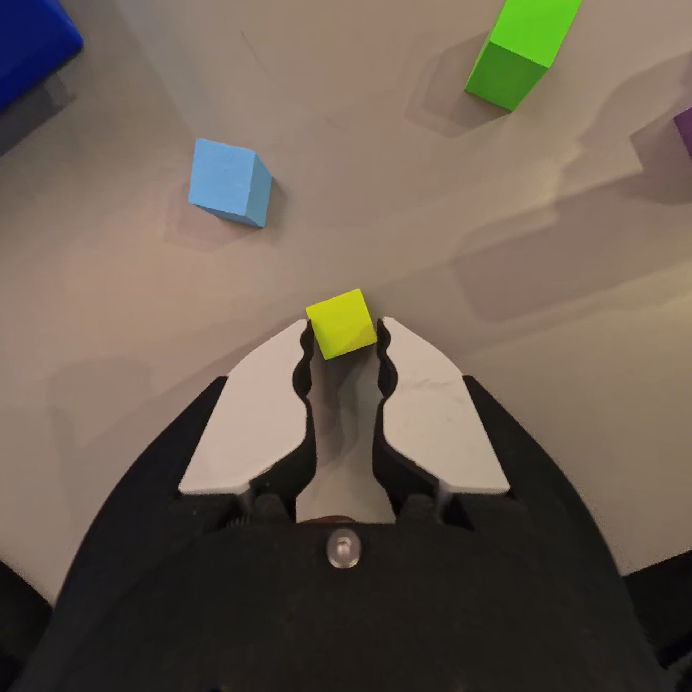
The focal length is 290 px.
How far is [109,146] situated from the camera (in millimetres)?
142

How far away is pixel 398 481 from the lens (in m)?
0.070

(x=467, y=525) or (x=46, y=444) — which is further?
(x=46, y=444)

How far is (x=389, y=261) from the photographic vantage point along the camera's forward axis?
0.482 feet

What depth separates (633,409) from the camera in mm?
155

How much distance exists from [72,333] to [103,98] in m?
0.118

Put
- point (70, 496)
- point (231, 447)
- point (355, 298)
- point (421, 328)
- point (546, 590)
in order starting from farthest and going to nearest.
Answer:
point (70, 496)
point (421, 328)
point (355, 298)
point (231, 447)
point (546, 590)

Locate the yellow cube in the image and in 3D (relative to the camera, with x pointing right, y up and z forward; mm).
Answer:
(341,324), at (-2, 10, 127)

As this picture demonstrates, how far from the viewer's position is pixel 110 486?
6.85 inches

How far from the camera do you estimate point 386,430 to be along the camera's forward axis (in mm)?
74

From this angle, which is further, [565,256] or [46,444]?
[46,444]

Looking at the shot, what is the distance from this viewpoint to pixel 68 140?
142mm

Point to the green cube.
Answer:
(520, 56)

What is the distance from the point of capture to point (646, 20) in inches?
4.93

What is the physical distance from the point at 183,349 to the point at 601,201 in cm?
22.3

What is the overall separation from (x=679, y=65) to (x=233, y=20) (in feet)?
0.653

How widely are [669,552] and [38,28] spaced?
15.23 inches

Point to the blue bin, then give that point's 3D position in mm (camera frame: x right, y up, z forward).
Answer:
(30, 45), at (-120, 114, 110)

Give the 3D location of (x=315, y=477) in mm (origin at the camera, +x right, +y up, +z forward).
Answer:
(-18, -76, 169)

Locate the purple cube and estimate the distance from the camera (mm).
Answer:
[685,131], 130 mm

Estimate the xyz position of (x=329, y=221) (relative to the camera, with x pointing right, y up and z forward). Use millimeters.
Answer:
(-8, 62, 145)

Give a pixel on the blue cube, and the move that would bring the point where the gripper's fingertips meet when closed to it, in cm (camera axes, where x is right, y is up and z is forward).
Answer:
[228, 182], offset (-4.8, 5.7, -2.3)
